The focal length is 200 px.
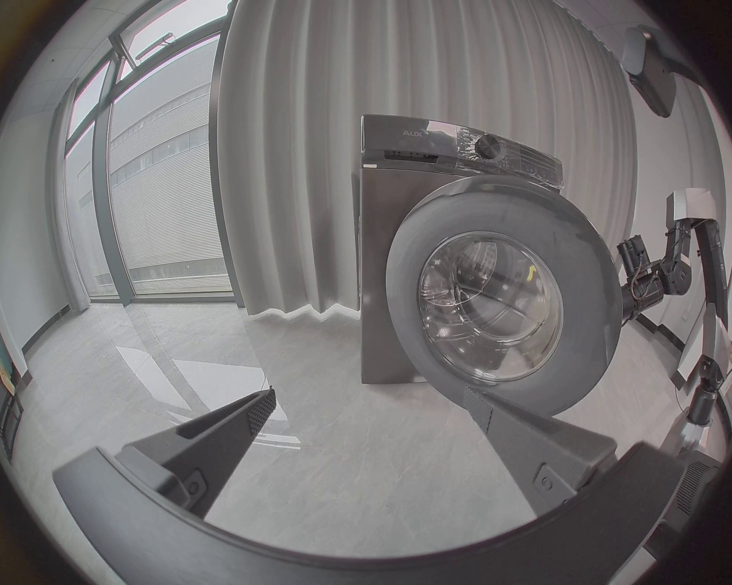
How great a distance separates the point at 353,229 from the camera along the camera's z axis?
0.935 metres

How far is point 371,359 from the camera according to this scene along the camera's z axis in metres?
0.663

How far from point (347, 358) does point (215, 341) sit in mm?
745

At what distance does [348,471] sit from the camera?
45.0 centimetres

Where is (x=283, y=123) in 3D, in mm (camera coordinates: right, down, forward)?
(-386, -790, 716)

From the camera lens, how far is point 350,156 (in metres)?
0.789

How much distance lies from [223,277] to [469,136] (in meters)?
1.612

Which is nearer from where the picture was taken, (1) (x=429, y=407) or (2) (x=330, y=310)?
(1) (x=429, y=407)

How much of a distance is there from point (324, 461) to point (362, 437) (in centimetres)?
14.2

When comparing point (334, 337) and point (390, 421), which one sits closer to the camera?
point (390, 421)

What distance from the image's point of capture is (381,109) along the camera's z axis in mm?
707

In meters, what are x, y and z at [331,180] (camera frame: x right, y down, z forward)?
(-0.166, -0.542, 0.881)

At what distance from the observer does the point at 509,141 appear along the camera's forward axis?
0.359 metres

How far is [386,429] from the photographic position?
1.896 ft

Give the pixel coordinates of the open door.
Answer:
(495,306)

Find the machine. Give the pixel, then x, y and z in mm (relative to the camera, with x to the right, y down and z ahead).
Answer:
[382, 251], at (42, -100, 493)

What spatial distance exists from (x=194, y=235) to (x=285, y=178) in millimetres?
835

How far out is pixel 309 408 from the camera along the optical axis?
0.641 m

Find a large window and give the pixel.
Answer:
[153, 190]

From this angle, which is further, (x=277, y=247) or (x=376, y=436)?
(x=277, y=247)
